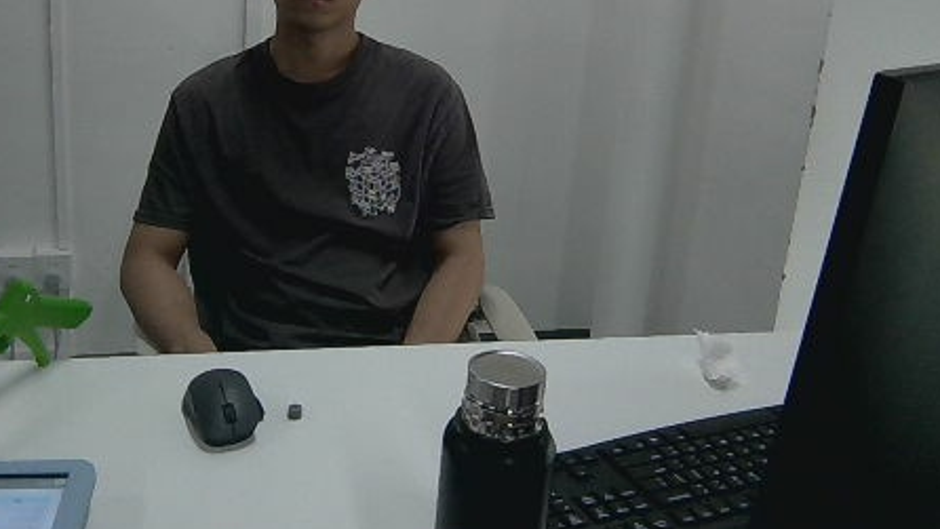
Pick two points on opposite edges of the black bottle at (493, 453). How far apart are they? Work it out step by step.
Actual span ≈ 6.6 cm
Endpoints: (444, 447), (553, 461)
Span in the image = √((553 − 444)² + (461 − 447)²) = 110 px
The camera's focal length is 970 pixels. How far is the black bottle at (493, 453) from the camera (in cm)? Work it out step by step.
Depth = focal length × actual span ÷ span in the image = 970 × 6.6 ÷ 110 = 58.2 cm
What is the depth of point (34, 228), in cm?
223.6
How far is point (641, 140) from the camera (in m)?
2.070
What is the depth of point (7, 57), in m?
2.118
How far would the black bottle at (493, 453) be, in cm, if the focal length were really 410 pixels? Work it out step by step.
Depth = focal length × actual span ÷ span in the image = 410 × 6.6 ÷ 110 = 24.6 cm
